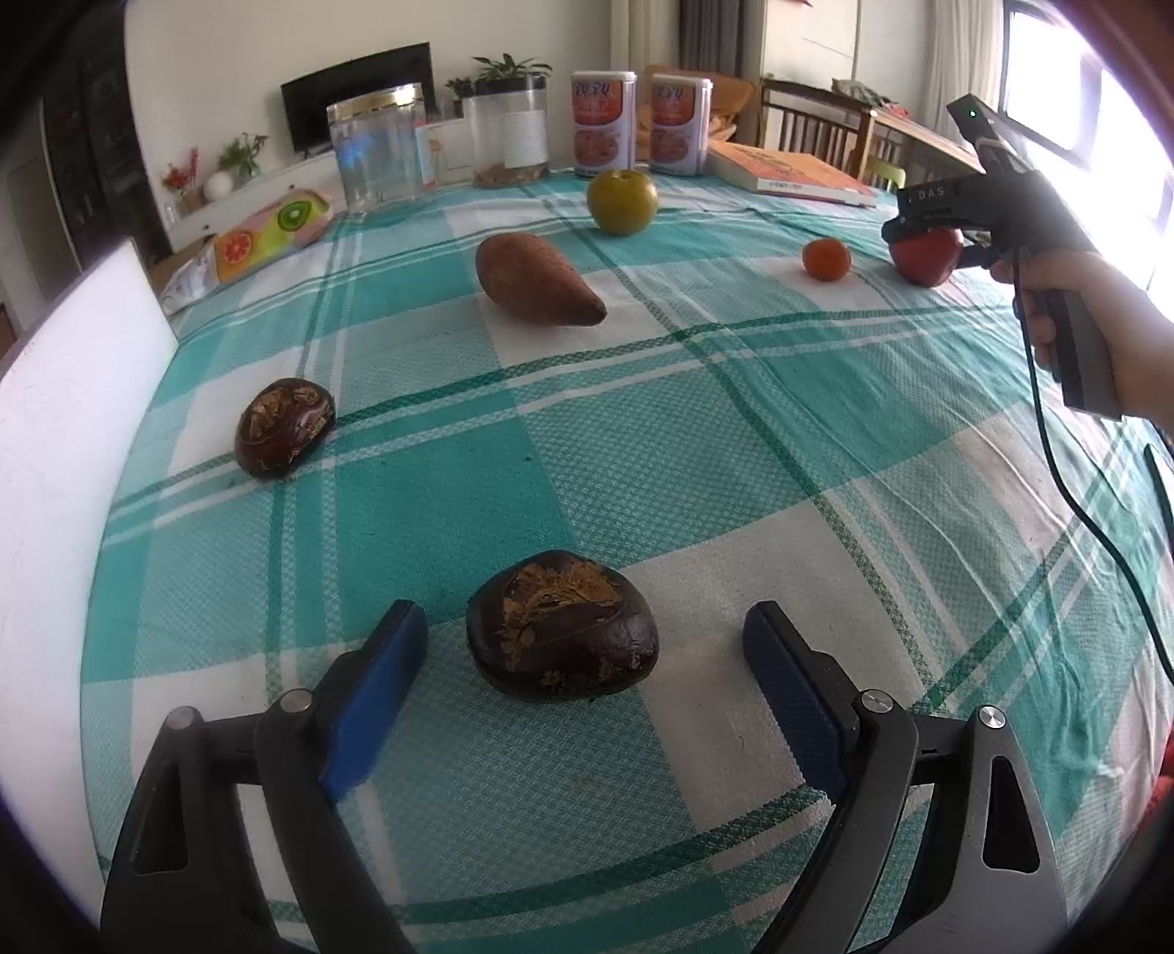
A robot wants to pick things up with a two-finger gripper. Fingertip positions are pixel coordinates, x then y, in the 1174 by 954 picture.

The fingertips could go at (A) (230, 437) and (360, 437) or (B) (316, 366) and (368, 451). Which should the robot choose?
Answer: A

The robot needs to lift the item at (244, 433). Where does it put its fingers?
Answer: [[225, 487], [356, 387]]

